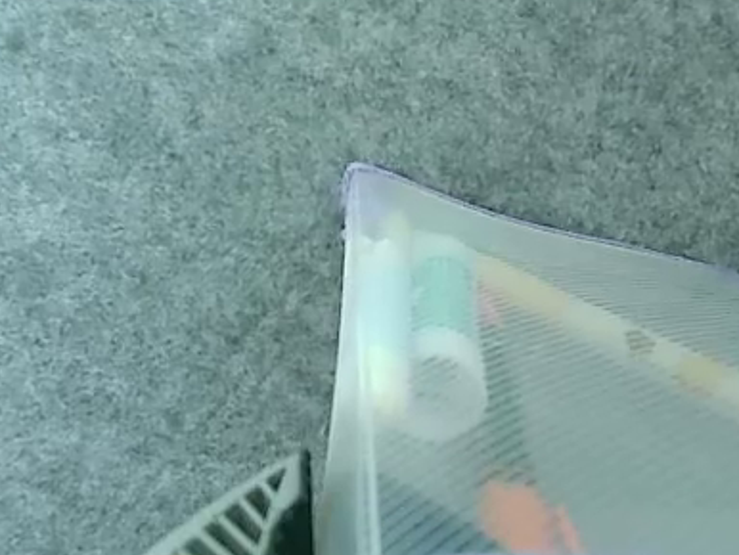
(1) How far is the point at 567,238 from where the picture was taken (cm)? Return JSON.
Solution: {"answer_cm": 27.8}
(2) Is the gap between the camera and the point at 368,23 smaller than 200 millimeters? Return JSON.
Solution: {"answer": false}
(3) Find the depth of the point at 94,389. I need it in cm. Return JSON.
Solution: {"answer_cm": 25.0}
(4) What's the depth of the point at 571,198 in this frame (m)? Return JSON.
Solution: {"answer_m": 0.284}
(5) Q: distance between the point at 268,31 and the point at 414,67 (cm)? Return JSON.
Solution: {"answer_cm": 4.6}
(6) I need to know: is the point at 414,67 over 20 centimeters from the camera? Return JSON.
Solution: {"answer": true}
